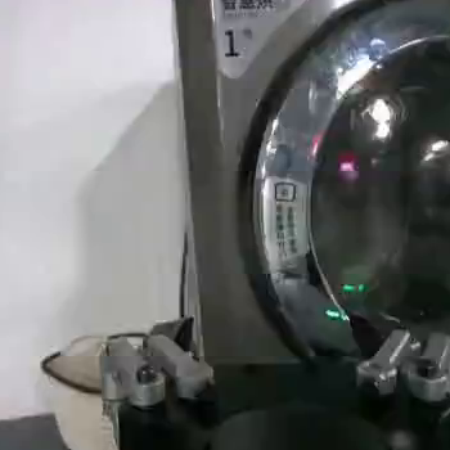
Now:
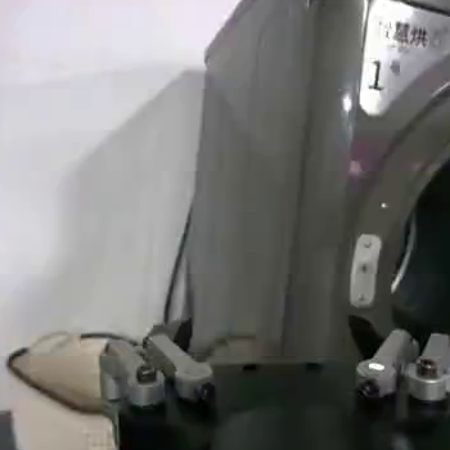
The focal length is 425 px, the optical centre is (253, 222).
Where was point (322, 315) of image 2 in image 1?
[229, 264]
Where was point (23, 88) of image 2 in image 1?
[28, 128]
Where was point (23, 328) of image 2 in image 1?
[60, 335]
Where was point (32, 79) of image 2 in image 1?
[34, 119]
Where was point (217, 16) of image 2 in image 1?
hidden
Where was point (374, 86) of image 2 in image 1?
[231, 53]
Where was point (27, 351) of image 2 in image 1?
[61, 354]
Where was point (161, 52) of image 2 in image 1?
[139, 71]
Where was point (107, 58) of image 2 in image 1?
[93, 87]
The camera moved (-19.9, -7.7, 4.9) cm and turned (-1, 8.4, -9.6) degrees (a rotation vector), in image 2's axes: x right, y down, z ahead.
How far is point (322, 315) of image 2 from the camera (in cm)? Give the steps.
Match in image 1: (229, 264)
Lens distortion: small
With the camera's turn undone = (229, 264) rotated by (1, -8.4, 9.6) degrees = (160, 247)
Parallax in x = 160 − 322 = -162 px
Pixels from centre = 160 − 253 = -93 px
Depth = (focal length × move right − pixels from centre × move ahead) / parallax = (425 × (-19.9) − (-93) × 4.9) / (-162) = (-8457.5 − (-455.7)) / (-162) = -8001.8 / (-162) = 49.4 cm
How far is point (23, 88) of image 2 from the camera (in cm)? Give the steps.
Match in image 1: (28, 128)
Lens distortion: small
With the camera's turn undone = (28, 128) rotated by (1, -8.4, 9.6) degrees = (-38, 66)
Parallax in x = -38 − 23 = -61 px
Pixels from centre = -38 − 253 = -291 px
Depth = (focal length × move right − pixels from centre × move ahead) / parallax = (425 × (-19.9) − (-291) × 4.9) / (-61) = (-8457.5 − (-1425.9)) / (-61) = -7031.6 / (-61) = 115.3 cm
